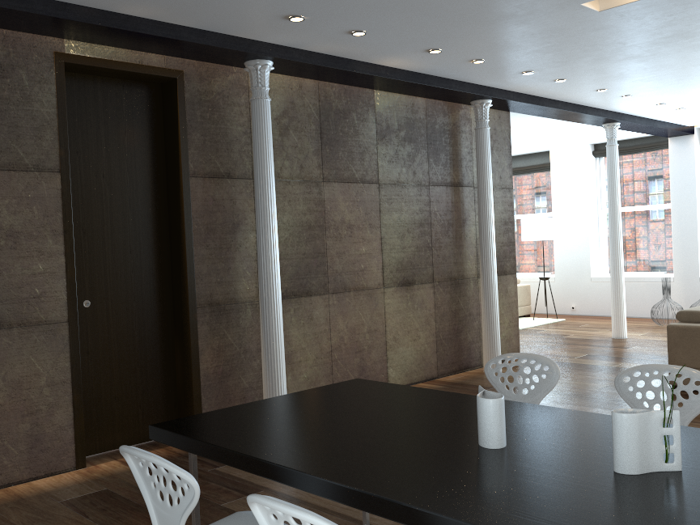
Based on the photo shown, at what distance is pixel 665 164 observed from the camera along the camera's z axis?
39.1 feet

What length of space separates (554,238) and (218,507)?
9.03m

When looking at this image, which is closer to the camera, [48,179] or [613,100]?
[48,179]

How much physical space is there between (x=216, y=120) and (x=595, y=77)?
395 centimetres

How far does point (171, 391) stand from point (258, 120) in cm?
222

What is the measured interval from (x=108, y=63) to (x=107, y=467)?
2793mm

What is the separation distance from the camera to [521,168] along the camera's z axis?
1366 centimetres

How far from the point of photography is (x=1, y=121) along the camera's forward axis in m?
4.50

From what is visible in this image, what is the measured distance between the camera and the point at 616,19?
532 centimetres

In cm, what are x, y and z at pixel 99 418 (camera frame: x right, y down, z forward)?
(-181, 113, 517)

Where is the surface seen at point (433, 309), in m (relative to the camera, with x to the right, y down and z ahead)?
(0.86, 0.48, 7.43)

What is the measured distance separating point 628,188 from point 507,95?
564 centimetres

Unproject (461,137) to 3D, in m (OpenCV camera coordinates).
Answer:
(1.21, -1.36, 7.81)

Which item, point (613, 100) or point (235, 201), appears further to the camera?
point (613, 100)

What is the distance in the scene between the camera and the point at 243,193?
580 centimetres

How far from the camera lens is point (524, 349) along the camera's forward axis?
9132mm

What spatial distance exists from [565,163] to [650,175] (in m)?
1.42

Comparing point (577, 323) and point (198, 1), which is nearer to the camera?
point (198, 1)

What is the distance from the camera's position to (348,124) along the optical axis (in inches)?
261

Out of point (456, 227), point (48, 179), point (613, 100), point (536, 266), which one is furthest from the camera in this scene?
point (536, 266)

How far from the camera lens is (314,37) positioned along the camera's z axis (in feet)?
17.7

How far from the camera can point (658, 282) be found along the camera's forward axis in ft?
38.4

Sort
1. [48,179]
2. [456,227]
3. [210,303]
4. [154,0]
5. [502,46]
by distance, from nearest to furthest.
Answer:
1. [154,0]
2. [48,179]
3. [210,303]
4. [502,46]
5. [456,227]
